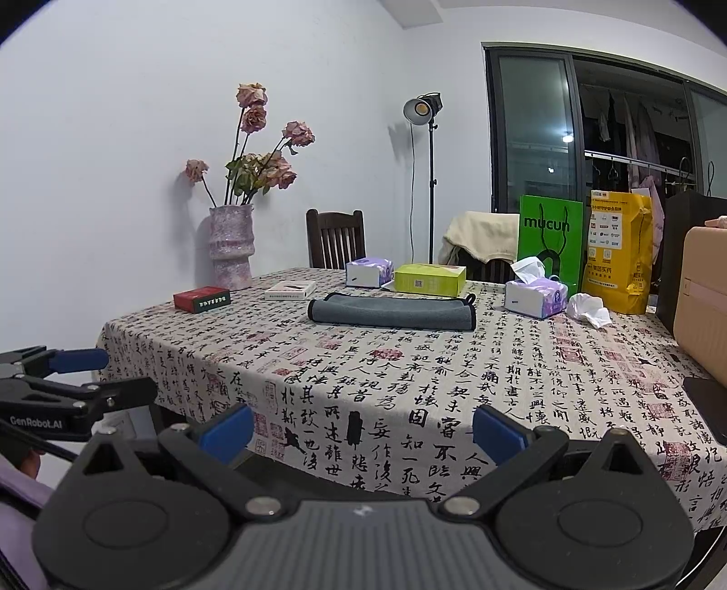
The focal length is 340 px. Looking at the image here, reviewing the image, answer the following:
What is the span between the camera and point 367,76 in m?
1.547

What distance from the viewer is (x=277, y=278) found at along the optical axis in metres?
1.069

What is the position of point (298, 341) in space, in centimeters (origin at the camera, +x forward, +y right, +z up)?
(52.2, -10.4, -2.2)

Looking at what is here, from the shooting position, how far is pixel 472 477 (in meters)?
0.303

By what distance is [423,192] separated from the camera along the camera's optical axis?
6.706 feet

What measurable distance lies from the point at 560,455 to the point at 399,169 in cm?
225.8

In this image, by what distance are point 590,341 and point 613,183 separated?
2942mm

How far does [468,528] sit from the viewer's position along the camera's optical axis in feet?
0.160

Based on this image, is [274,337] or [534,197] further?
[534,197]

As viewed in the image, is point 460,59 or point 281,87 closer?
point 281,87

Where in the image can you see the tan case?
(701, 295)

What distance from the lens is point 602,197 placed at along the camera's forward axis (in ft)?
2.156

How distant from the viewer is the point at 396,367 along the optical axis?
42.6 centimetres

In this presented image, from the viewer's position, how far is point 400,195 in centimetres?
209.5

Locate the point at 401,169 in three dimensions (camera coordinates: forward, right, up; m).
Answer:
(2.063, 0.242, 1.042)

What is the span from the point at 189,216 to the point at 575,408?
3.219 ft

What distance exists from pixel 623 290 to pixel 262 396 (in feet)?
2.754

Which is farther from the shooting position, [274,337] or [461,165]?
[461,165]
